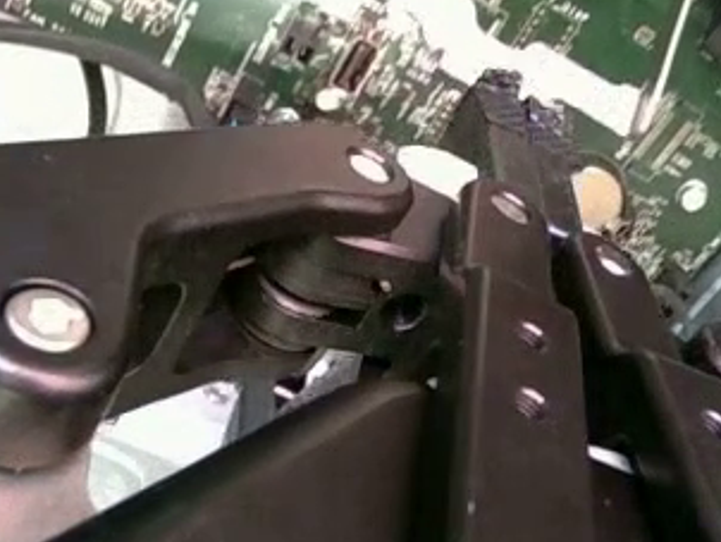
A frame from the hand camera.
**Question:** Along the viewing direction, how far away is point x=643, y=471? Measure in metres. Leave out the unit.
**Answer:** 0.092

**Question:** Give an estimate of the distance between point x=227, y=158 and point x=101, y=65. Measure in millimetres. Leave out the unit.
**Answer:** 142

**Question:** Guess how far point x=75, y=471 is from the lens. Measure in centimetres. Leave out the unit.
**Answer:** 7.5

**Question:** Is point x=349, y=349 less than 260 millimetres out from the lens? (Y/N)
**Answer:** Y

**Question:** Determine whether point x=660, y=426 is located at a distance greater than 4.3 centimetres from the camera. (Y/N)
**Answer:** Y

